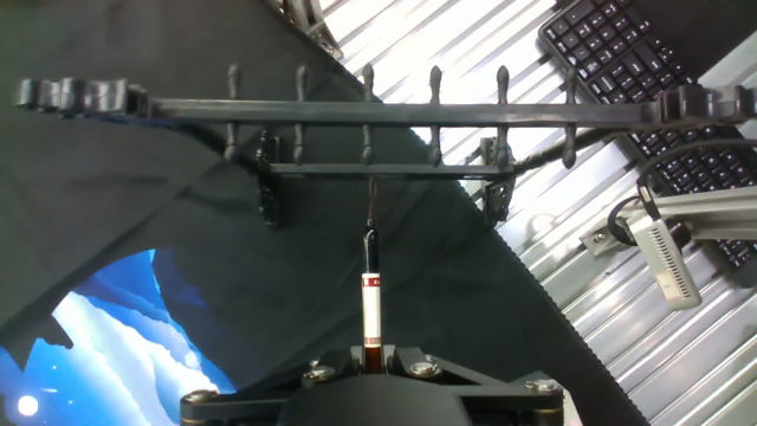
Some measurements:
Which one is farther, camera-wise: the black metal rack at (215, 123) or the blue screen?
the blue screen
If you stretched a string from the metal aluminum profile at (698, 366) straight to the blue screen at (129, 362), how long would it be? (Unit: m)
about 0.648 meters
